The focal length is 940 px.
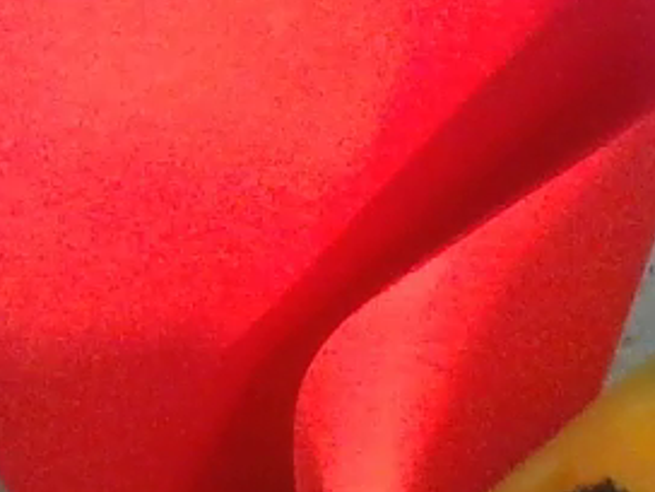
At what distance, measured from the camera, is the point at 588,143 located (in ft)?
0.341

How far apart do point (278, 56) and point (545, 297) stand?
0.041 m

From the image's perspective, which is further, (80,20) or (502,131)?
(502,131)

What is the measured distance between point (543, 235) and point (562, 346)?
14 millimetres

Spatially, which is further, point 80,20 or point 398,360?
point 398,360

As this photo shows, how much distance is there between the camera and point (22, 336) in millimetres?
72

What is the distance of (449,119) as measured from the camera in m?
0.094

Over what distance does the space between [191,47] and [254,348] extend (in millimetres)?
27

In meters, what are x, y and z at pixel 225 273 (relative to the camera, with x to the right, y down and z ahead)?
(-0.009, 0.002, 0.082)

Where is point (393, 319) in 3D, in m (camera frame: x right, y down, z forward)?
(0.006, 0.007, 0.090)

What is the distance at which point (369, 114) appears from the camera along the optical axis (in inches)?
3.48

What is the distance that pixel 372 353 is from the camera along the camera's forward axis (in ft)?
0.292

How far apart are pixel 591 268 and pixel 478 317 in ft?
0.058

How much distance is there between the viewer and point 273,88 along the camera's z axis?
0.267 feet

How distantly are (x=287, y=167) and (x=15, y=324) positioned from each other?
1.07 inches

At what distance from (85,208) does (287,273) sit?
0.021 meters

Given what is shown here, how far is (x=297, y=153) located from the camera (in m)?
0.084

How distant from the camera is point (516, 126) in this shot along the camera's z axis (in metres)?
0.100

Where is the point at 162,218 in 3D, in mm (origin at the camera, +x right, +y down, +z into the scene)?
(-14, -2, 77)

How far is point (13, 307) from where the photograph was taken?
0.071 m
